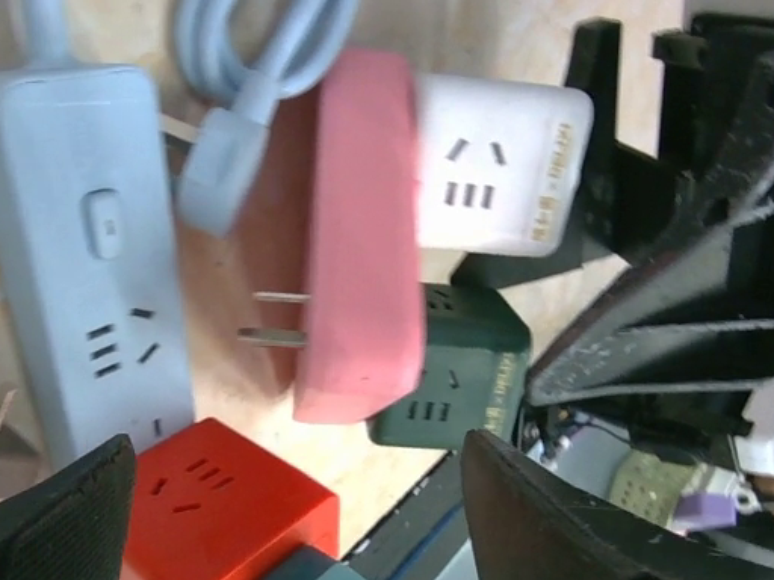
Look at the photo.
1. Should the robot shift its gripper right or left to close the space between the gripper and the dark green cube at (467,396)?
right
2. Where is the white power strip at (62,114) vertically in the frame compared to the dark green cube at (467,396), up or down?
up
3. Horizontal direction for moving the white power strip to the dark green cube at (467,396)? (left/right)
right
